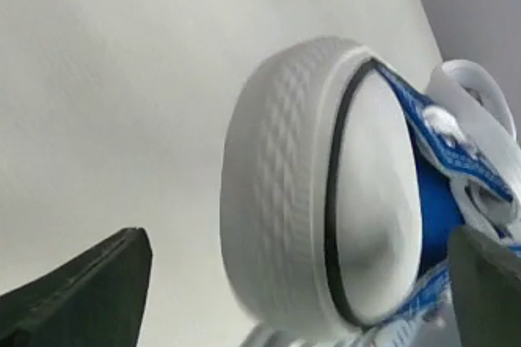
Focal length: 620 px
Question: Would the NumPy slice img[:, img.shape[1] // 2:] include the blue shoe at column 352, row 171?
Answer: yes

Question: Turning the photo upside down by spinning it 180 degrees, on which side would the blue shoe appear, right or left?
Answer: left

